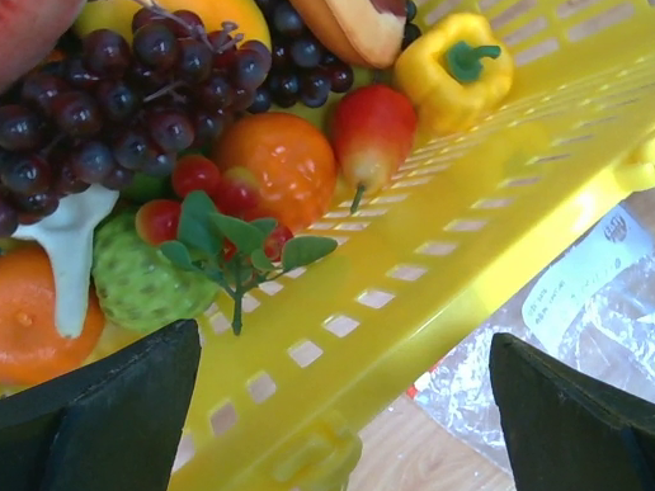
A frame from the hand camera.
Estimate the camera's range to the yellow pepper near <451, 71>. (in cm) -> 32.6 centimeters
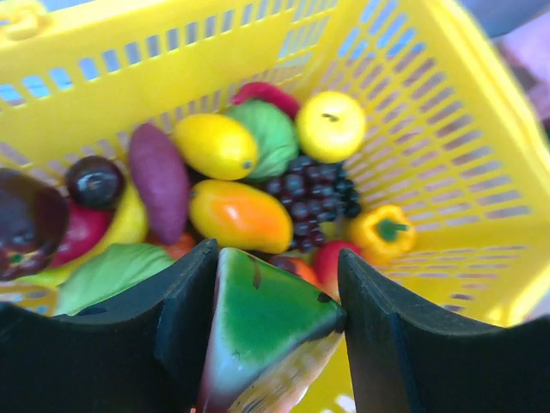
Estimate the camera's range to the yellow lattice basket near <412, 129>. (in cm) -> 35.4 centimeters
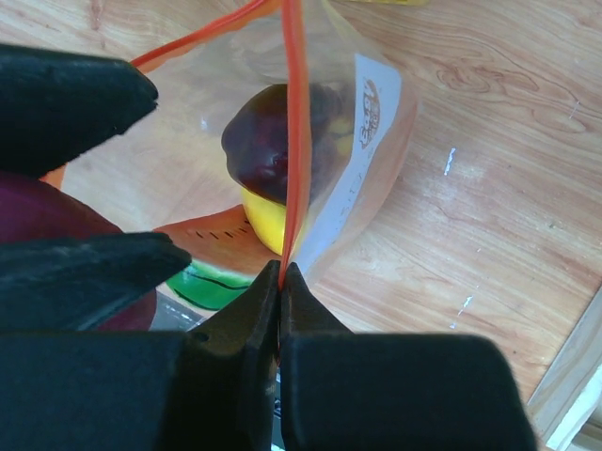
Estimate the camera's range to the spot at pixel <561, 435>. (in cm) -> 32.6 centimeters
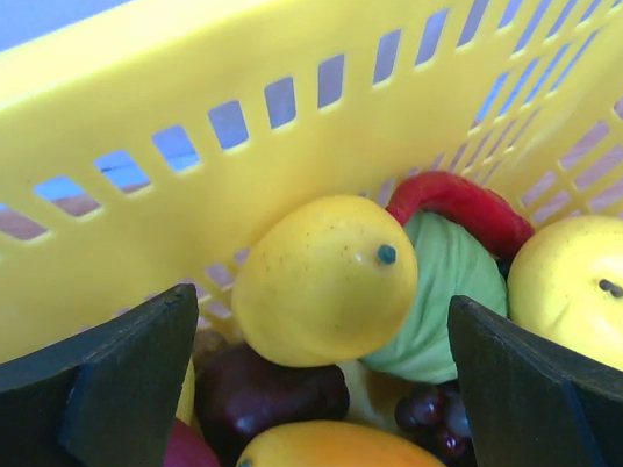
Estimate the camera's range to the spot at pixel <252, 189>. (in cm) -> 16.4 centimeters
